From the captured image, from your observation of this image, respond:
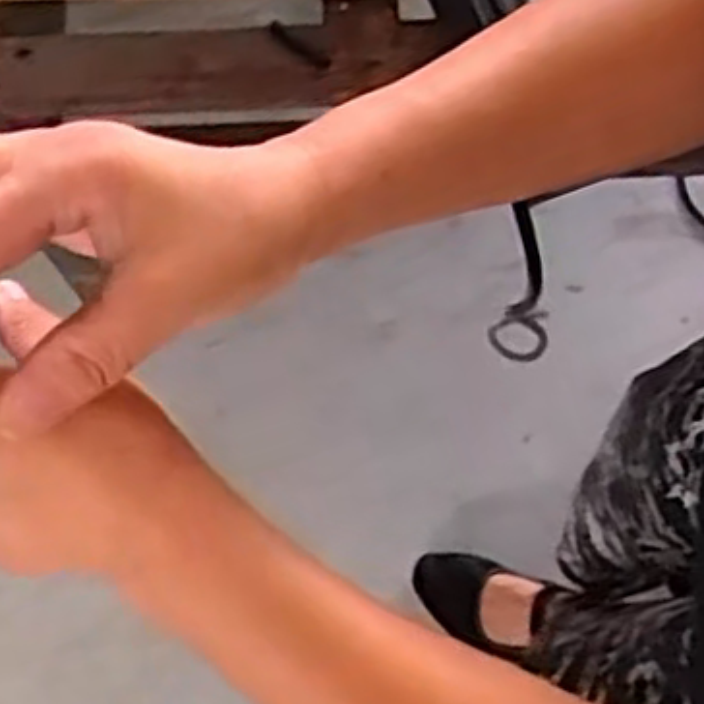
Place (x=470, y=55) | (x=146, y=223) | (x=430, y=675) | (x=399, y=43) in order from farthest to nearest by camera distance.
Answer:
(x=399, y=43), (x=470, y=55), (x=430, y=675), (x=146, y=223)

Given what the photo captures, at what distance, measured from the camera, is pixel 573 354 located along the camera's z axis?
1.44 metres

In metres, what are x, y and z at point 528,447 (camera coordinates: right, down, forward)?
(0.201, 0.108, 1.442)

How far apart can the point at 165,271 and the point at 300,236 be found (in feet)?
0.15

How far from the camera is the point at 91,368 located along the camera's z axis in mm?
344

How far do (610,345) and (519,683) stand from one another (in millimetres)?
1091

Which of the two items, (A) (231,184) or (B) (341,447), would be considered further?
(B) (341,447)

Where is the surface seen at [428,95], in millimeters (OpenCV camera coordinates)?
(26, -85, 409)

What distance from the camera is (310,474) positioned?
4.517ft

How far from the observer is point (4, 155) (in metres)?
0.36

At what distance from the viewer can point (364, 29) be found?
0.79 m

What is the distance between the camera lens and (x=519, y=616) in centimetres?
134.7

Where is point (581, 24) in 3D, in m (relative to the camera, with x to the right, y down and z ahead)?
(0.080, -0.114, 0.428)

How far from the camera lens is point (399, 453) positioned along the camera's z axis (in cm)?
140.8

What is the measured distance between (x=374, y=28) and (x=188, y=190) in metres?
0.47

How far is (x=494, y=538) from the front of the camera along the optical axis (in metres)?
1.44

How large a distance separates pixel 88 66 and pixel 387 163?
462 mm

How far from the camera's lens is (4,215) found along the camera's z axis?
33.6cm

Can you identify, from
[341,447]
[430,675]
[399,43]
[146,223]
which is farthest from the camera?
[341,447]

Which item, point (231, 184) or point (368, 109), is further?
point (368, 109)

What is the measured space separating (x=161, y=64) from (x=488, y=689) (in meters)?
0.52

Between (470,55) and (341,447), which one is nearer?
(470,55)

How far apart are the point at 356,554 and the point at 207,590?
1029 mm
